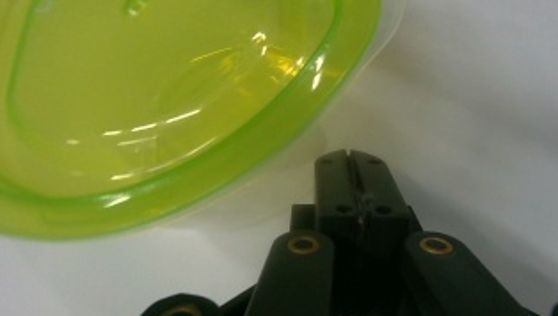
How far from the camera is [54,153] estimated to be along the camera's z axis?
0.521ft

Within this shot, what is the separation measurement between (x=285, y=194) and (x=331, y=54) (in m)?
0.05

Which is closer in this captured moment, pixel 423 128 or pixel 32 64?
pixel 423 128

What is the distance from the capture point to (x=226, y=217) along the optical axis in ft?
0.36

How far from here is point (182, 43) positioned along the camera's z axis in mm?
166

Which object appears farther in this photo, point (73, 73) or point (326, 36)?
point (73, 73)

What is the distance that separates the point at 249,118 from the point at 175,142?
0.096 feet

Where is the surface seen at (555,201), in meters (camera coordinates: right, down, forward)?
(0.077, 0.012, 0.101)

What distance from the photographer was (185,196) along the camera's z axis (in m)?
0.12

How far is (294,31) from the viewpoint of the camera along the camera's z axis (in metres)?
0.14

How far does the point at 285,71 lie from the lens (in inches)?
5.24

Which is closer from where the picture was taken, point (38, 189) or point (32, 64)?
point (38, 189)

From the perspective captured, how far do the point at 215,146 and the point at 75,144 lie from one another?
6.9 cm

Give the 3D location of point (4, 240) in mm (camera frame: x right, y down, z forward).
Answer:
(-99, 30, 147)

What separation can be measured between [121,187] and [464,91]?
0.385 ft

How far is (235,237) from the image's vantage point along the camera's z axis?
0.11m

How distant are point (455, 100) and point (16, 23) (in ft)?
0.66

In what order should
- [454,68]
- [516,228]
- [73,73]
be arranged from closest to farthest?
[516,228]
[454,68]
[73,73]

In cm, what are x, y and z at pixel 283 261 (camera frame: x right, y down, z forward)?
(0.1, 1.8, 6.8)

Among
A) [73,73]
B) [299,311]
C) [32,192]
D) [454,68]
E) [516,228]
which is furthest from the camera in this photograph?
[73,73]

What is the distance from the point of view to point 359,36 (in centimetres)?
12.7

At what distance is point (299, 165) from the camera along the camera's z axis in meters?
0.11

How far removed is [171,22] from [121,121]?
50 millimetres
